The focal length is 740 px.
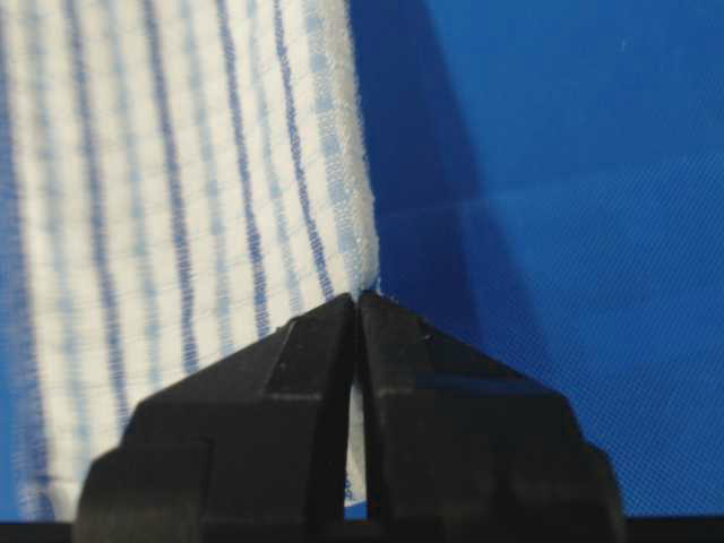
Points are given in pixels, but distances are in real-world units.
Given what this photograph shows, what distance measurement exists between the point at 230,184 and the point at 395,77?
0.063 m

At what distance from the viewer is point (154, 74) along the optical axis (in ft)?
0.771

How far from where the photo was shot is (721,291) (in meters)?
0.211

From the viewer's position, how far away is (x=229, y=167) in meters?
0.227

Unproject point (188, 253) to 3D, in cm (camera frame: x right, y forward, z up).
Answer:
(-5.2, 22.4, 0.9)

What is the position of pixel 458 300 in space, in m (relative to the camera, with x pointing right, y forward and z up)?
(0.030, 0.217, -0.005)

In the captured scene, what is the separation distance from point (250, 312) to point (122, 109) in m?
0.081

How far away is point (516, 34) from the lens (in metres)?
0.236

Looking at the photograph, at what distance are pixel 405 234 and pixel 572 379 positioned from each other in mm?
64

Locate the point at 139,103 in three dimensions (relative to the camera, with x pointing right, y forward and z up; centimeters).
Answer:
(-6.9, 23.5, 5.7)

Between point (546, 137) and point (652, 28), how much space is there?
50mm

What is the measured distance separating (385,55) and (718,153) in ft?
0.351

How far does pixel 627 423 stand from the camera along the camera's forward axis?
20.5cm

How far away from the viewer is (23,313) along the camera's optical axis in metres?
0.223

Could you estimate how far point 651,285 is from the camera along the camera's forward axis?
21.3 cm

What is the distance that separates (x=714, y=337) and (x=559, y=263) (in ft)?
0.156

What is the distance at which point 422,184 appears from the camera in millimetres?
227

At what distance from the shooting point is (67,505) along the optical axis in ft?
0.698
